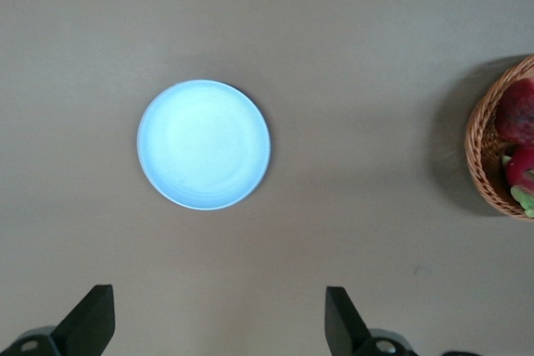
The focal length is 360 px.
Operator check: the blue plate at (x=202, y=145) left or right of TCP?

Left.

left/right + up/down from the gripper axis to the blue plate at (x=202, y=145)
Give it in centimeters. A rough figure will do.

5 cm to the left and 7 cm up.

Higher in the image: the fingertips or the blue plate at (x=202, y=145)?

The blue plate at (x=202, y=145).

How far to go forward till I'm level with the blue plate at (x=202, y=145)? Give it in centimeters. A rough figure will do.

Approximately 41 cm.

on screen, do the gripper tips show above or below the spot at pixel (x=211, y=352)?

Above.

